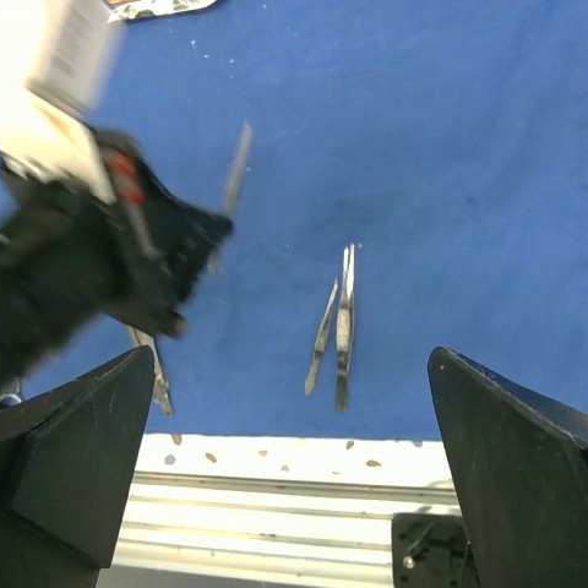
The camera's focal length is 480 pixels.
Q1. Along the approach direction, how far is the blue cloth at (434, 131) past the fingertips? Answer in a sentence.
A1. The approach depth from the fingertips to the blue cloth is about 23.5 centimetres.

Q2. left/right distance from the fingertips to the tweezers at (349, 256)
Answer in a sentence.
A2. The side offset from the fingertips to the tweezers at (349, 256) works out to 4.4 centimetres to the right.

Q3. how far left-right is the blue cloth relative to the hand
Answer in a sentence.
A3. Laterally, the blue cloth lies away from the gripper tips by 10.2 centimetres to the right.

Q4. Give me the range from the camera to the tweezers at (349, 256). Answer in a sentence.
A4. Seen from the camera, the tweezers at (349, 256) lie at a depth of 37.7 centimetres.

